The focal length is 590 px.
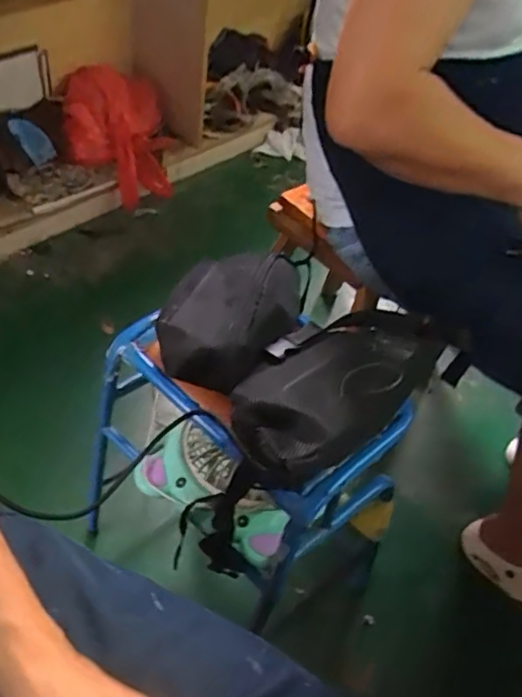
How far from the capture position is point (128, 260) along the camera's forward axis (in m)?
1.724

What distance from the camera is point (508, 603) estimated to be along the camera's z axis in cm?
113.7

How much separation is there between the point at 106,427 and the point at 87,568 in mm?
408

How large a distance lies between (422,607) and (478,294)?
0.677m

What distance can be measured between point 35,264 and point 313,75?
1.065 m

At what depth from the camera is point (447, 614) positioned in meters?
1.175

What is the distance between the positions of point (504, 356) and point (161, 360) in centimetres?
51.0

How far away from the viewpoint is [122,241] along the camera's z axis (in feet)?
5.809

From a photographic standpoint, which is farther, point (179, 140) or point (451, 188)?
point (179, 140)

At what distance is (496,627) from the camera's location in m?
1.141

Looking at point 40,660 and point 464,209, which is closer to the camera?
point 40,660

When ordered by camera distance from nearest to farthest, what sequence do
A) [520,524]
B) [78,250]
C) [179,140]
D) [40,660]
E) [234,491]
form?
[40,660] → [234,491] → [520,524] → [78,250] → [179,140]

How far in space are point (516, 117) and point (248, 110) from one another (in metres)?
1.638

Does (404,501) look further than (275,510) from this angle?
Yes

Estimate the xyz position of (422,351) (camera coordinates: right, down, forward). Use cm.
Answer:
(18.1, 1.2, 72.1)

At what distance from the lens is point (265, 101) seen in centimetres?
238.4

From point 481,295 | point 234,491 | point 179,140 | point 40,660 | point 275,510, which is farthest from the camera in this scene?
point 179,140

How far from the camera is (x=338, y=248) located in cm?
101.2

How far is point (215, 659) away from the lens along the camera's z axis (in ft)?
1.363

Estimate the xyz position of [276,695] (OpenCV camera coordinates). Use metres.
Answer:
(0.011, 0.259, 0.414)

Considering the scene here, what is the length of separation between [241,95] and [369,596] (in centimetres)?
188.3

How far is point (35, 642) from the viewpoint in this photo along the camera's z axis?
298 mm

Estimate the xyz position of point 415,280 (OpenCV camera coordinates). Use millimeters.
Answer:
(213, -86, 906)
